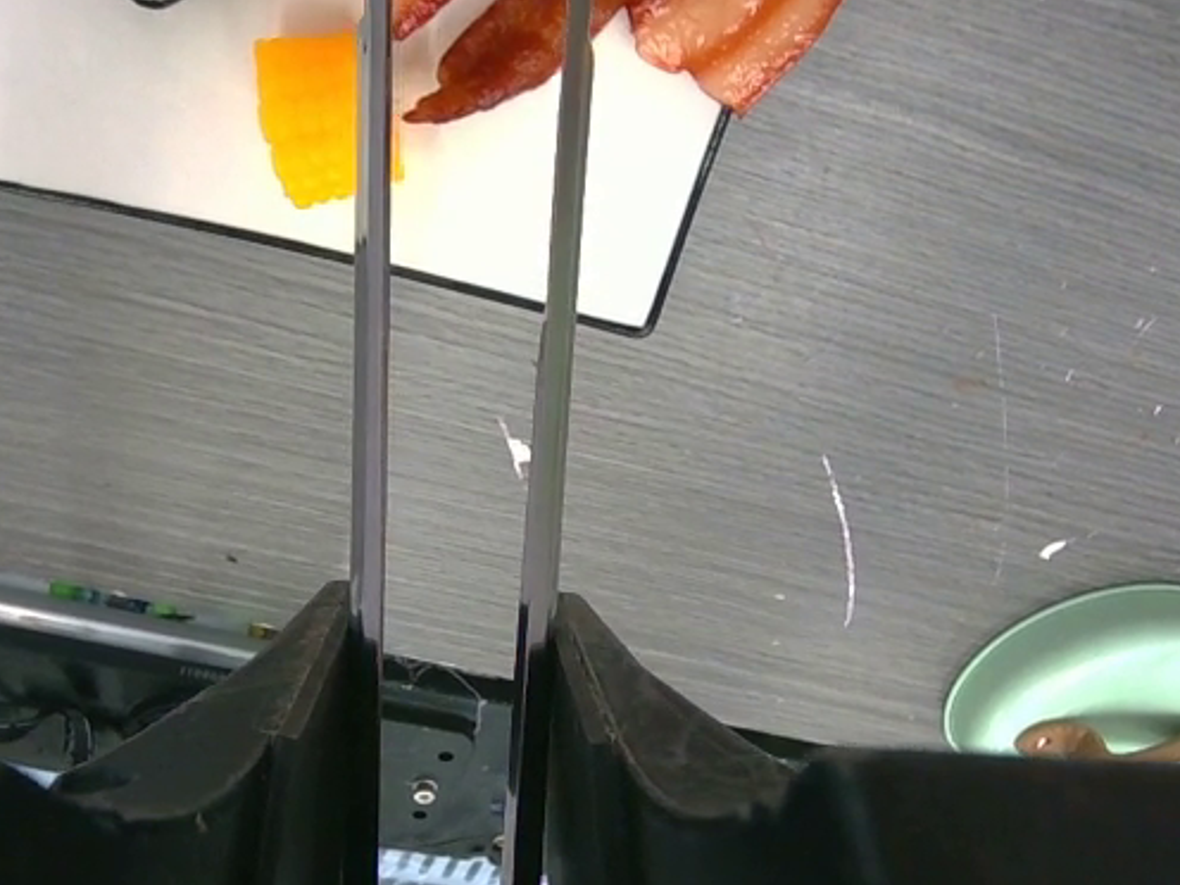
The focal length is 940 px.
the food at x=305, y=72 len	3.4cm
